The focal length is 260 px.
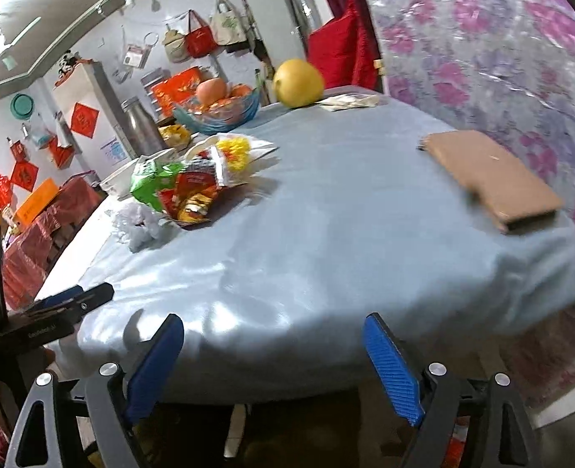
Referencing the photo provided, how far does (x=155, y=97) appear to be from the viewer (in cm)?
182.8

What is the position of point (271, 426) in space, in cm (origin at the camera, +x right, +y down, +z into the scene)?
(-1.4, 20.0, 21.1)

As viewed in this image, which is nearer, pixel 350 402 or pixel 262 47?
pixel 350 402

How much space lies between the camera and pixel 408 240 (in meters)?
0.172

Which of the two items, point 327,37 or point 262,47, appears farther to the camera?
point 262,47

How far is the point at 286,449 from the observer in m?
0.184

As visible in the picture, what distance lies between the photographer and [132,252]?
288 mm

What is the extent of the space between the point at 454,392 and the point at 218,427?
30.9 centimetres

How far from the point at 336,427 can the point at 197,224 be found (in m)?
0.269

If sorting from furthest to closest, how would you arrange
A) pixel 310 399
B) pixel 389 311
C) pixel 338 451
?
pixel 310 399 > pixel 338 451 > pixel 389 311

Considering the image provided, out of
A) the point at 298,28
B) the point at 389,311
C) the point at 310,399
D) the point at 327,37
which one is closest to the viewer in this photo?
the point at 389,311

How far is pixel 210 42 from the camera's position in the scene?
1798mm

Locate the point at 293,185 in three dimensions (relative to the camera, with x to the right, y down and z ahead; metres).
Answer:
(0.007, -0.054, 0.282)

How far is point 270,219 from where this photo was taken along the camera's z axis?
24.3cm

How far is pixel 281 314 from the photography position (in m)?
0.157

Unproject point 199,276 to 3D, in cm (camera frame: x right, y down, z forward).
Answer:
(-7.6, 3.7, 21.0)

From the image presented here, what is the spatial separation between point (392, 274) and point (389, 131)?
259 mm

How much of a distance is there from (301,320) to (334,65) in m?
0.996

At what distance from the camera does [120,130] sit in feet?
6.686

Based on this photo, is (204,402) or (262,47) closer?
(204,402)

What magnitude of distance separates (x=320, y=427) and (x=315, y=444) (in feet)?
0.066

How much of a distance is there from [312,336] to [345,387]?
2.97 inches

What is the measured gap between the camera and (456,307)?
0.431 ft
